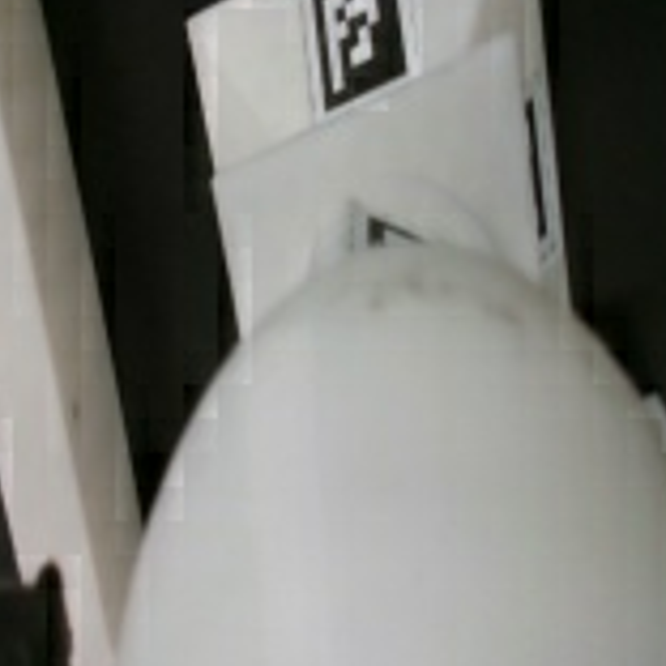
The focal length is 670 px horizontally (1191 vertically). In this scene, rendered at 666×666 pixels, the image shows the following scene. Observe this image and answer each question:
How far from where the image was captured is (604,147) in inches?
6.96

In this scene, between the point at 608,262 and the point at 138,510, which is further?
the point at 138,510

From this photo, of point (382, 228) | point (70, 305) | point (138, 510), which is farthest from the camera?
point (138, 510)

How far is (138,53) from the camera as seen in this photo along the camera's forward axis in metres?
0.179

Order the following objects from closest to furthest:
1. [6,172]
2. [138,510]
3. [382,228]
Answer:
[382,228], [6,172], [138,510]

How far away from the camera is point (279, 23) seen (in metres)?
0.162

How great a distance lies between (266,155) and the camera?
119mm

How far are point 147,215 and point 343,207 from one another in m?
0.087

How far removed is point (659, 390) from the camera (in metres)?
0.189

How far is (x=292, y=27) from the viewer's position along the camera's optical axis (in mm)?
162

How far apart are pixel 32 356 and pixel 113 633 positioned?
0.048m

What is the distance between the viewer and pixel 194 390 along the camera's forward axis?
19.7cm

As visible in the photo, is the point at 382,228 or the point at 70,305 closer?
the point at 382,228

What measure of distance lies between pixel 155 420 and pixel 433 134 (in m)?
0.113

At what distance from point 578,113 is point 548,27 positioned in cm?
1.5

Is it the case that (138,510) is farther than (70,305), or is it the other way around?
(138,510)

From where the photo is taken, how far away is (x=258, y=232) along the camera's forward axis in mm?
121

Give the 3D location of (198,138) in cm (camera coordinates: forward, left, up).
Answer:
(18.2, 3.7, 3.0)

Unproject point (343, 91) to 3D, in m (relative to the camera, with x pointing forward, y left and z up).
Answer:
(0.158, -0.003, 0.032)

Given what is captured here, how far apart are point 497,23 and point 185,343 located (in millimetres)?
99

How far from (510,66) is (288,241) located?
0.138 feet

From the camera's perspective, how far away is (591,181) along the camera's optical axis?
0.179 meters

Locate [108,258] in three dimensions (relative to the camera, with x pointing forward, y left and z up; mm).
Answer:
(191, 64, 12)
